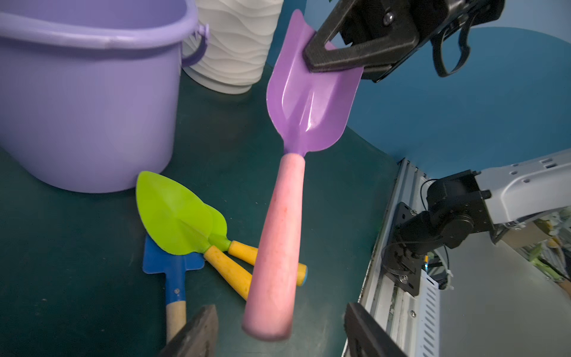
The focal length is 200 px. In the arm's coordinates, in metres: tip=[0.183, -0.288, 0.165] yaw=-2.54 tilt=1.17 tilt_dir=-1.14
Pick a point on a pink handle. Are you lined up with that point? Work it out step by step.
Pink handle: pixel (279, 247)
Where the gripper would land, going straight down: (282, 303)
Error right in the picture ≈ -0.007 m
Error up in the picture ≈ 0.020 m
Picture right, in the arm's axes = (cos(yaw), sin(yaw)) = (cos(-2.54), sin(-2.54)) = (-0.824, -0.566)
Picture up, in the arm's axes = (-sin(yaw), cos(yaw)) = (0.566, -0.824)
Move = error right × picture right + error up × picture up = -0.007 × (-0.824, -0.566) + 0.020 × (0.566, -0.824) = (0.017, -0.013) m
Goal = tip + move = (0.183, -0.288) + (0.017, -0.013) = (0.200, -0.301) m
Distance to move = √(0.017² + (-0.013)²) = 0.021 m
Lined up (within 0.02 m)? 0.021 ≥ 0.02, so no
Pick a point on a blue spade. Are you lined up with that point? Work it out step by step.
Blue spade: pixel (168, 262)
Where the gripper would land, going straight down: (282, 303)
Error right in the picture ≈ -0.073 m
Error up in the picture ≈ 0.055 m
Picture right, in the arm's axes = (cos(yaw), sin(yaw)) = (cos(-2.54), sin(-2.54)) = (-0.824, -0.566)
Picture up, in the arm's axes = (-sin(yaw), cos(yaw)) = (0.566, -0.824)
Move = error right × picture right + error up × picture up = -0.073 × (-0.824, -0.566) + 0.055 × (0.566, -0.824) = (0.091, -0.004) m
Goal = tip + move = (0.183, -0.288) + (0.091, -0.004) = (0.274, -0.292) m
Distance to move = √(0.091² + (-0.004)²) = 0.091 m
Lined up (within 0.02 m)? 0.091 ≥ 0.02, so no
